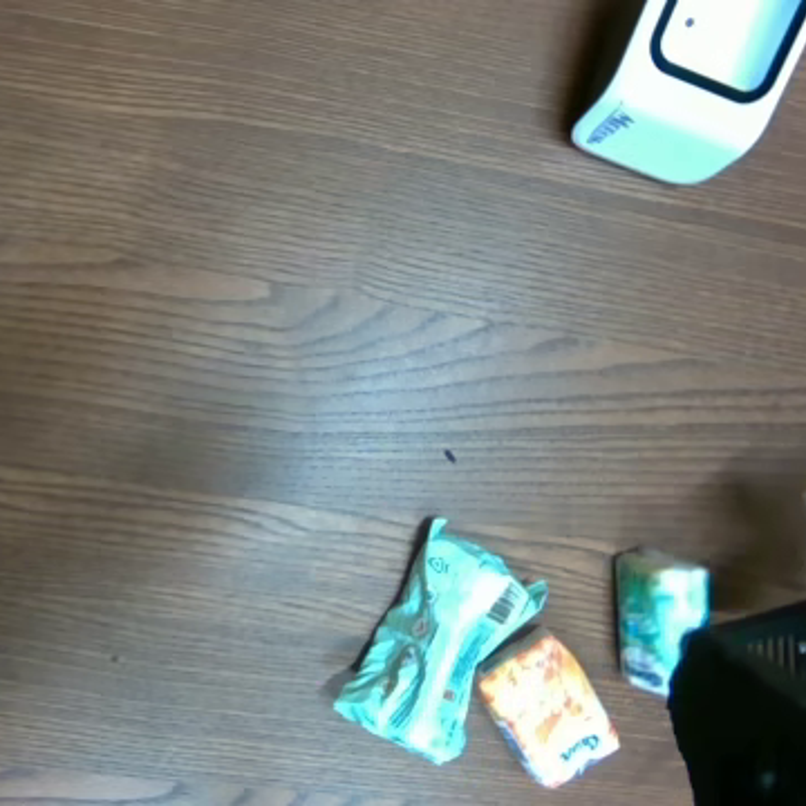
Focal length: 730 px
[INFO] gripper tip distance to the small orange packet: 35.3 centimetres.
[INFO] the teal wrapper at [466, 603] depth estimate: 39.6 centimetres.
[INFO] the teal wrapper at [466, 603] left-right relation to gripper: Right.
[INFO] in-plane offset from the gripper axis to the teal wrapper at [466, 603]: Right: 7.9 centimetres, down: 19.9 centimetres.
